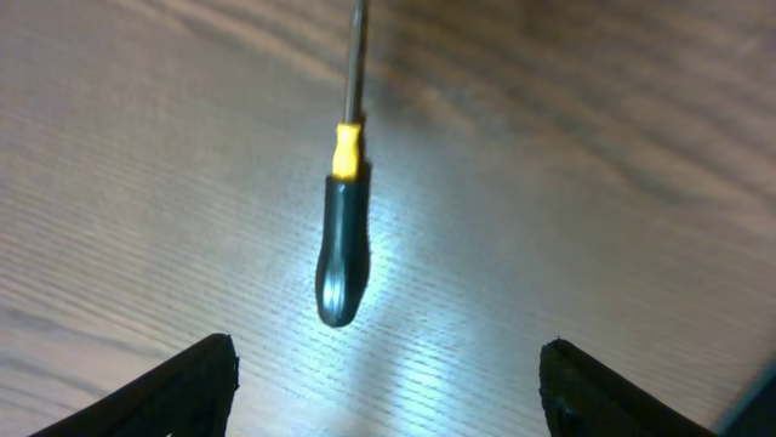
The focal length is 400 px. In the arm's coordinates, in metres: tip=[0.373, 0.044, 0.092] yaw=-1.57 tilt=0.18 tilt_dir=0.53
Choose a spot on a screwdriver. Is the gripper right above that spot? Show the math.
Screwdriver: pixel (343, 260)
Spot straight below the gripper: (408, 222)
Gap right in the picture ≈ -0.030 m
Gap up in the picture ≈ -0.015 m
Picture right, in the arm's axes = (cos(yaw), sin(yaw)) = (cos(-1.57), sin(-1.57)) = (0.001, -1.000)
Picture up, in the arm's axes = (-sin(yaw), cos(yaw)) = (1.000, 0.001)
Move = gap right × picture right + gap up × picture up = -0.030 × (0.001, -1.000) + (-0.015) × (1.000, 0.001) = (-0.015, 0.030) m
Target = tip + move = (0.373, 0.044) + (-0.015, 0.030) = (0.358, 0.074) m
Length of the move = √((-0.015)² + 0.030²) = 0.034 m
Lined up (within 0.02 m)? 0.034 ≥ 0.02, so no
